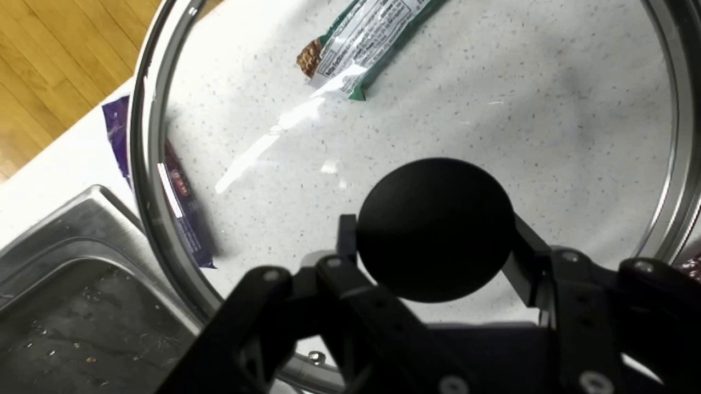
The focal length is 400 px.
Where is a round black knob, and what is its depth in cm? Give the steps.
Pixel: (436, 227)
Opposite edges: (356, 233), (514, 226)
Size in the image = sqrt((514 - 356)^2 + (233 - 226)^2) = 158 px
Physical size: about 5.7 cm
Depth = focal length * physical size / size in the image = 400 * 5.7 / 158 = 14.4 cm
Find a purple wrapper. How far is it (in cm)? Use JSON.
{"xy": [181, 198], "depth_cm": 30.8}
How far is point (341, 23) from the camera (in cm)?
24.6
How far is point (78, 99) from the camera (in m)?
1.195
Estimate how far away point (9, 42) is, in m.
1.144
